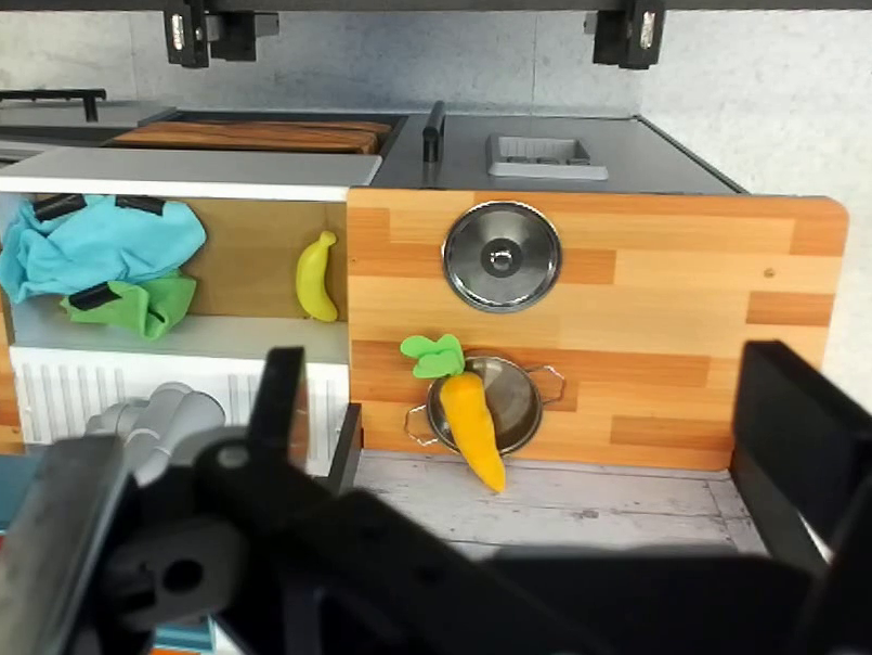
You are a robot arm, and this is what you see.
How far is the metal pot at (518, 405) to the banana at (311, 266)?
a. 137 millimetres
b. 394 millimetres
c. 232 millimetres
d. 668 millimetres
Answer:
c
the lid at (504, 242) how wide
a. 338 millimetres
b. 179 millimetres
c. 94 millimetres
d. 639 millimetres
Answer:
c
